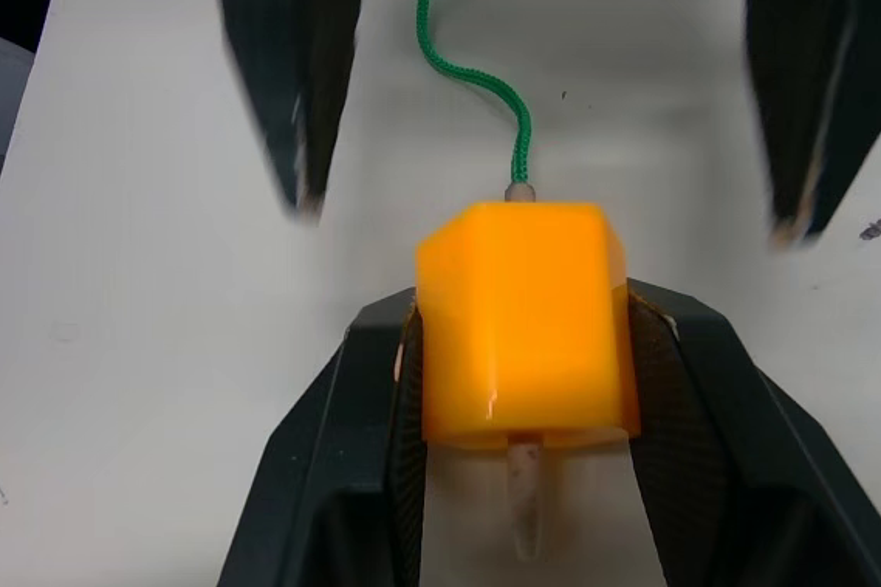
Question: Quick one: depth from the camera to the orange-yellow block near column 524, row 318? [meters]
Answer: Around 0.076 m.

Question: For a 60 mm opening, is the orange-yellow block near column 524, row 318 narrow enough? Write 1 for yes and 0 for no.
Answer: 1

